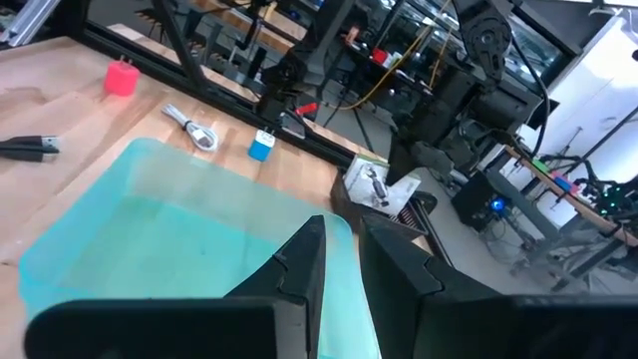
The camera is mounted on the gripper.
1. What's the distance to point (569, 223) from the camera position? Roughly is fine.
About 271 centimeters.
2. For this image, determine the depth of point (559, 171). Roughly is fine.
About 356 centimeters.
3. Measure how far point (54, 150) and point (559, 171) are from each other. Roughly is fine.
About 437 centimeters.
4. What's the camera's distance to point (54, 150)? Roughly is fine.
About 33 centimeters.
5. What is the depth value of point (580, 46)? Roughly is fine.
About 445 centimeters.
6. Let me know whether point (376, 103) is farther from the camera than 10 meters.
Nope.
